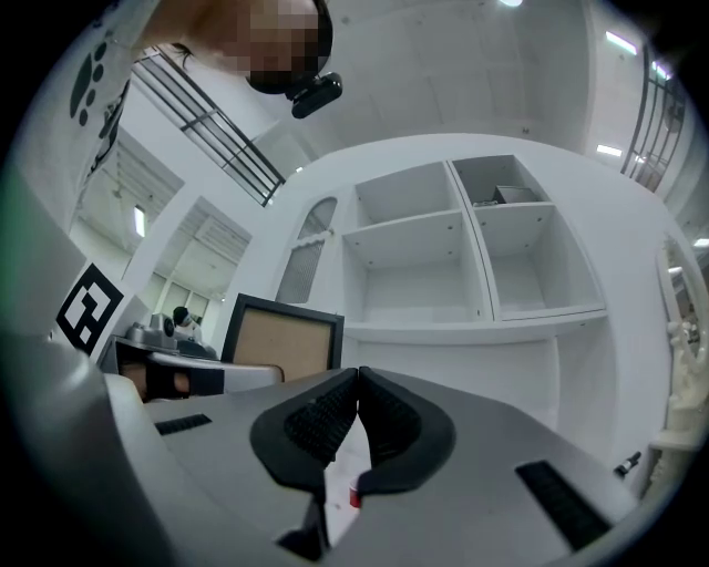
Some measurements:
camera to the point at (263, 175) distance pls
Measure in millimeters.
2145 mm.
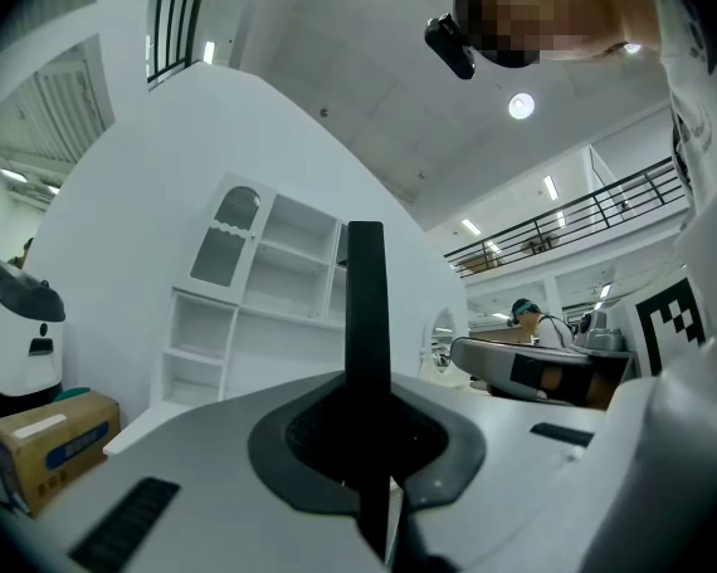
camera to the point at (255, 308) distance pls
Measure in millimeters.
781 mm.
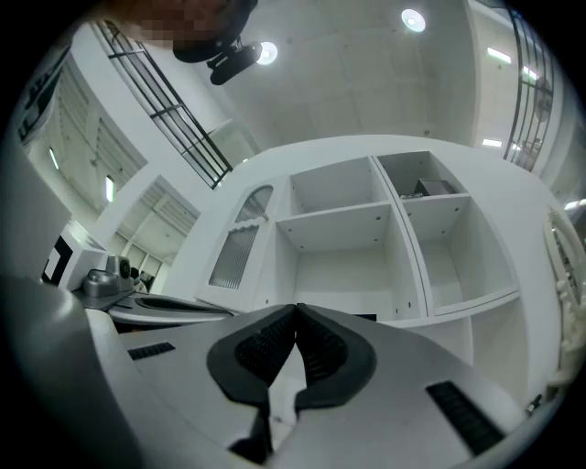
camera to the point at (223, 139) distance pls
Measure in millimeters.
2793 mm.
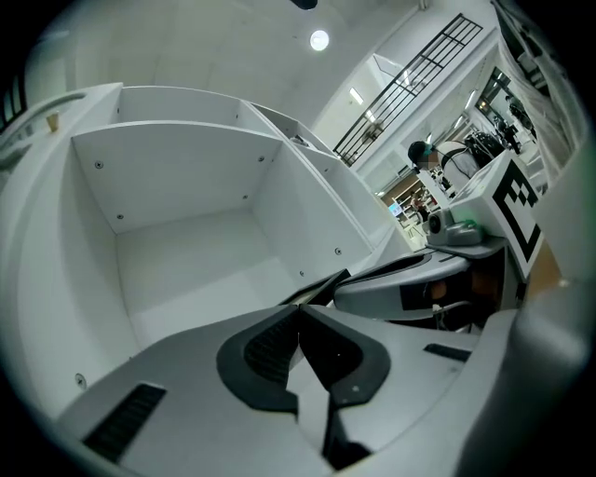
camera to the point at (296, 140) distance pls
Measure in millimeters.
323 mm.
